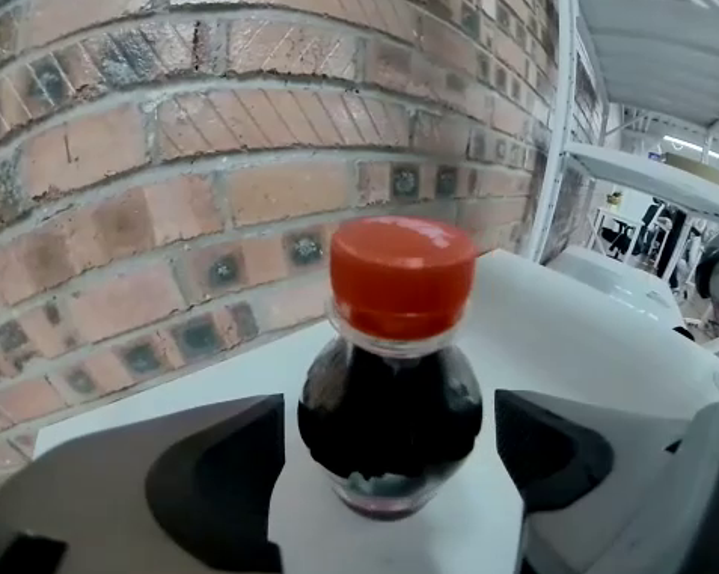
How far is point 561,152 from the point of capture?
339 mm

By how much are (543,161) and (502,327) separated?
1.722 ft

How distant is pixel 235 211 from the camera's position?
0.175 meters

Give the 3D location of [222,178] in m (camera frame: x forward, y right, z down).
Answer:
(0.158, -0.109, -0.082)

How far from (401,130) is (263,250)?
0.191 metres

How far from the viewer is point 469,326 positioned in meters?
0.255

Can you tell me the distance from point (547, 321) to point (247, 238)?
0.368 m

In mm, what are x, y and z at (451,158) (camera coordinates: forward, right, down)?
(271, 122, -178)

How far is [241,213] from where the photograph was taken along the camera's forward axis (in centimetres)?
17.8

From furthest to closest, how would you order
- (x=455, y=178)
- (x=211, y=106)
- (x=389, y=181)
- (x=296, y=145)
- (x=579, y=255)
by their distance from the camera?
(x=579, y=255)
(x=455, y=178)
(x=389, y=181)
(x=296, y=145)
(x=211, y=106)

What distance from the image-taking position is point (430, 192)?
27.7 cm

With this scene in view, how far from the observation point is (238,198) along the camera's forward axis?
0.563 feet

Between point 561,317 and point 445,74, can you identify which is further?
point 561,317

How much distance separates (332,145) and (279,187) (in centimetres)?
6.2

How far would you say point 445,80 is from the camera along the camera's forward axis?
208 mm

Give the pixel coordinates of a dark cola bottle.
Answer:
(389, 393)

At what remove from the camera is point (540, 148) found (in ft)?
1.316

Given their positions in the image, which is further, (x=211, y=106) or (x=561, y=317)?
(x=561, y=317)
